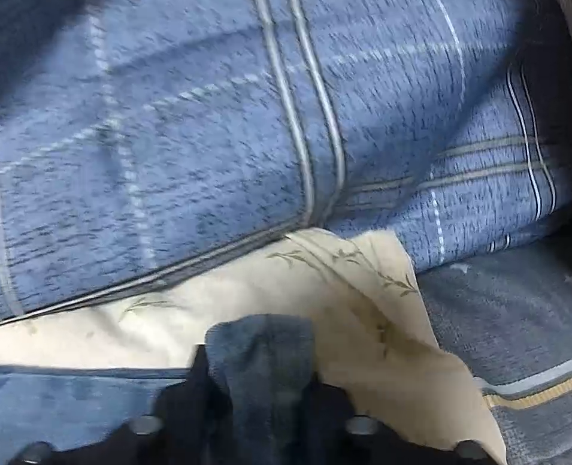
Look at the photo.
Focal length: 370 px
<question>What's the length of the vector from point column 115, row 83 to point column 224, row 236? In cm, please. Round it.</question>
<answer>8</answer>
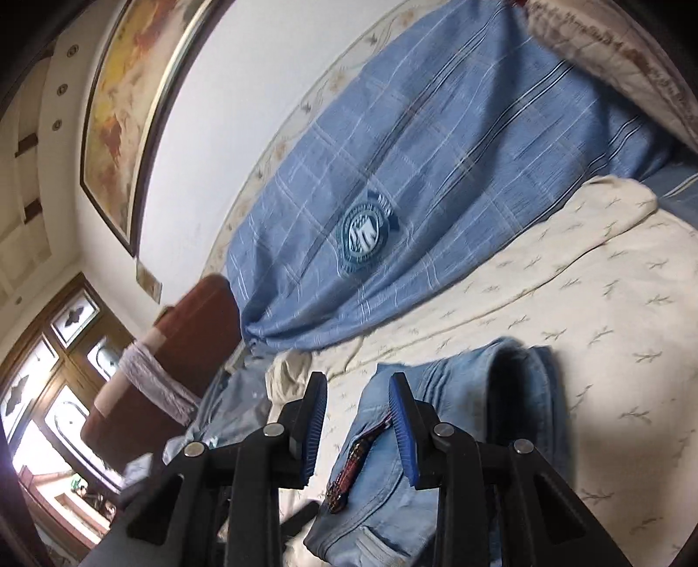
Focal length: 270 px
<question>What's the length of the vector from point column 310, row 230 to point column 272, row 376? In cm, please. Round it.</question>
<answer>35</answer>
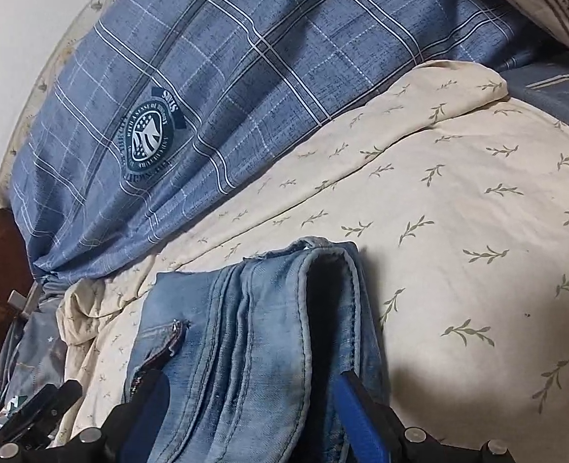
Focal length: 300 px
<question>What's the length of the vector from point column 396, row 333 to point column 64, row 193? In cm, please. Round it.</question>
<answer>69</answer>
